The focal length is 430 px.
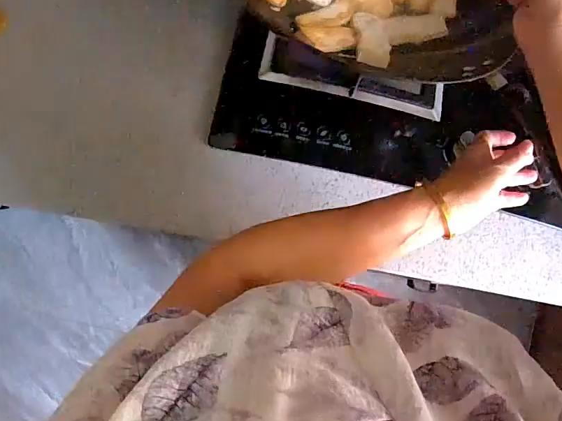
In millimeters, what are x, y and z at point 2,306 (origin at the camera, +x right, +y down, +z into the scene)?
(-964, 300, 1240)

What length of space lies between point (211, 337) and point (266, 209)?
11.38 inches

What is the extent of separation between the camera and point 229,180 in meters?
0.52

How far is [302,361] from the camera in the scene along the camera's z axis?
21.7cm

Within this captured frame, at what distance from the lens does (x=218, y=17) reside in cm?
55.2

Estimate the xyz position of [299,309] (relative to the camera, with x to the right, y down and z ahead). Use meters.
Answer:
(0.011, 0.061, 0.264)

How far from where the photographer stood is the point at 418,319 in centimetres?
28.4

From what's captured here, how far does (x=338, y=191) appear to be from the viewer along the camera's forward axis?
52.4 centimetres

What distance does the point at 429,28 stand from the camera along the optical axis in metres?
0.48

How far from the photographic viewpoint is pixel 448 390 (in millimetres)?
215

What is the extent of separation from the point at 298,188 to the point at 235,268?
20.5 centimetres

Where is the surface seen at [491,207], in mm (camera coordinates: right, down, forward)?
(210, -8, 398)

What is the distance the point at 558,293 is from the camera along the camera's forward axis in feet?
1.76

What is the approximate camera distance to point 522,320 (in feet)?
4.32
